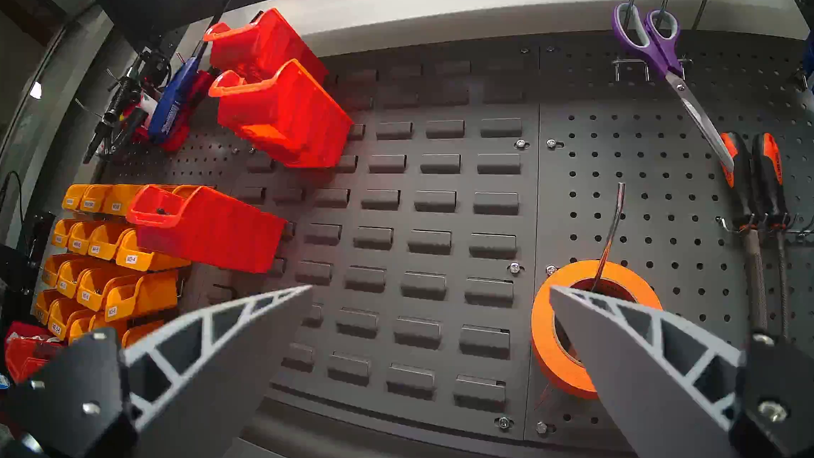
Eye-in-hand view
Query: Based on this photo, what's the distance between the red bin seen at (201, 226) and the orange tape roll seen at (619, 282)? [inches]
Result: 16.1
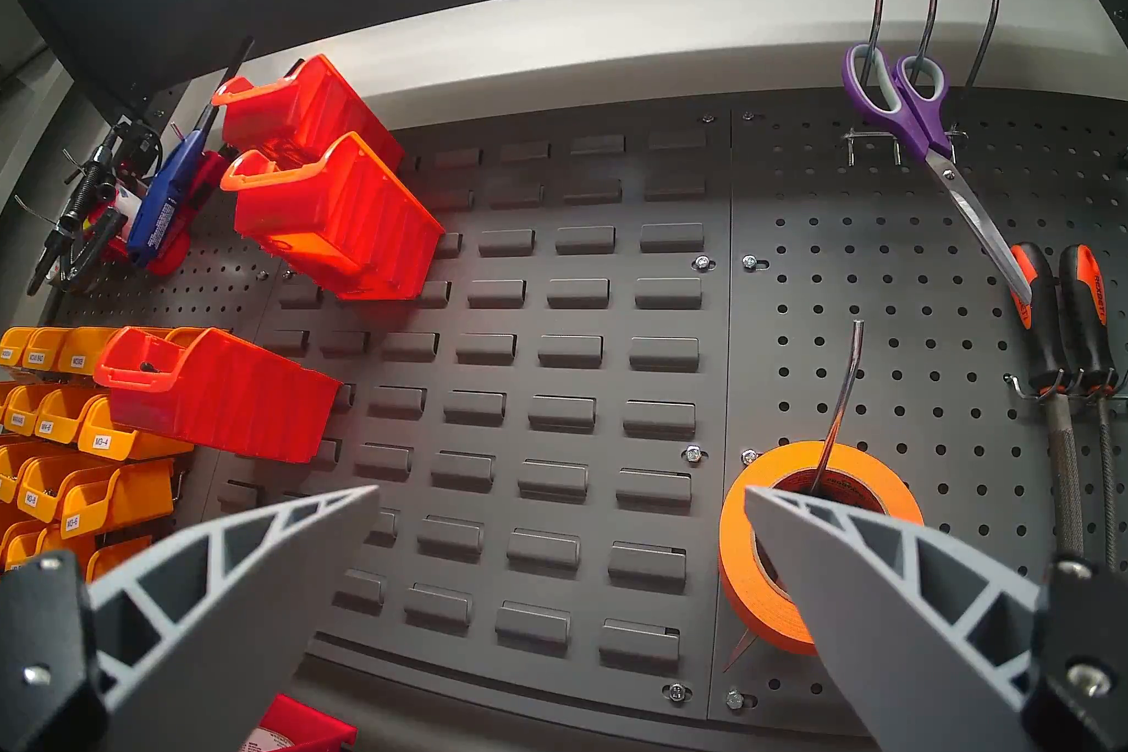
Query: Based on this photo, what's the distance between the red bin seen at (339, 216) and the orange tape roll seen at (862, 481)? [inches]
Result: 15.0
